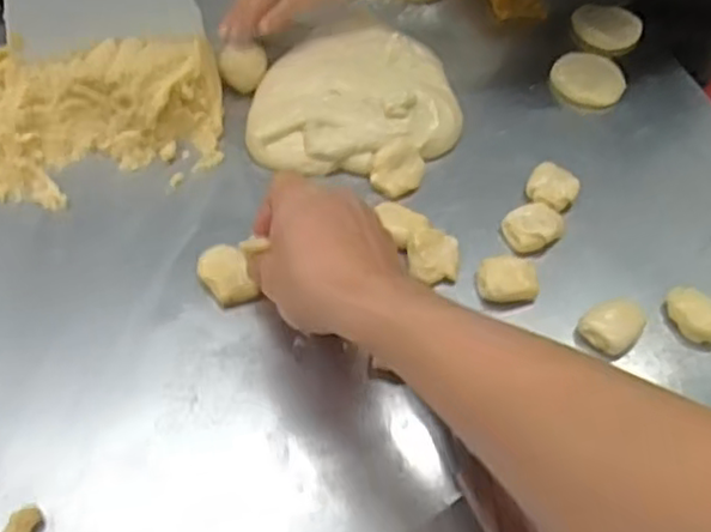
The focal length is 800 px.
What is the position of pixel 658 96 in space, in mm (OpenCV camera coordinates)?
(284, -158, 751)

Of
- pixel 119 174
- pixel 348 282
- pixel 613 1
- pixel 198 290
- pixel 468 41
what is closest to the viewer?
pixel 348 282

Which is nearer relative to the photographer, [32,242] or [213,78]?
[32,242]

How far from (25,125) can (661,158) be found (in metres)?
0.528

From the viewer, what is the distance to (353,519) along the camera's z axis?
1.531ft

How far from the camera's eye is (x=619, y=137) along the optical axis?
2.305 ft

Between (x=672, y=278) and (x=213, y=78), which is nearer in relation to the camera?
(x=672, y=278)

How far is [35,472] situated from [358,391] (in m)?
0.208

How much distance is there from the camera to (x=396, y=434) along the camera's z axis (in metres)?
0.509

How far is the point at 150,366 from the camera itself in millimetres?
536

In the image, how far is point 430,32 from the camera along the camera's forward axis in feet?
2.626

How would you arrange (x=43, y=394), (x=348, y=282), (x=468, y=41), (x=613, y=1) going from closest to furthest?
(x=348, y=282)
(x=43, y=394)
(x=613, y=1)
(x=468, y=41)

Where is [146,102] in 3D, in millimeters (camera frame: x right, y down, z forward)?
(-167, -130, 638)

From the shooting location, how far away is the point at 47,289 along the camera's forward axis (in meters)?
0.576

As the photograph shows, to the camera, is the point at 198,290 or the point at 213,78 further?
the point at 213,78

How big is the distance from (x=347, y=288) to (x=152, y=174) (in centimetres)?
27.7

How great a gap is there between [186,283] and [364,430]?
17.4 centimetres

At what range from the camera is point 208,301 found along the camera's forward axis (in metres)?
0.569

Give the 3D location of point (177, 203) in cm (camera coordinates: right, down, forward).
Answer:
(-13.9, -4.9, 62.6)

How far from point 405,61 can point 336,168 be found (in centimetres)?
12.8

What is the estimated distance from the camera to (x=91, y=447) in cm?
49.5

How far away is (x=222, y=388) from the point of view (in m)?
0.526
